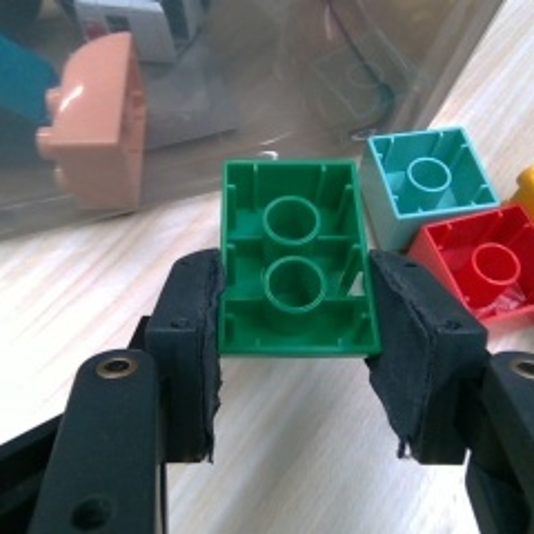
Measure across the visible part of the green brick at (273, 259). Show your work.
True size ≈ 3.0 cm
Endpoints: (221, 259), (368, 259)
Size in pixels = 368 − 221 = 147 px
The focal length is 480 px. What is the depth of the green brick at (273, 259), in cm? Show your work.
Depth = focal length × true size ÷ size in pixels = 480 × 3.0 ÷ 147 = 9.8 cm
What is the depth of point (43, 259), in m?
0.16
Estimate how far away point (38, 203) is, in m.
0.15
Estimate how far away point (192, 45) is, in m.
0.11
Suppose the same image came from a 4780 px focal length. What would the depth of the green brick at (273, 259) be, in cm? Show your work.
Depth = focal length × true size ÷ size in pixels = 4780 × 3.0 ÷ 147 = 97.6 cm
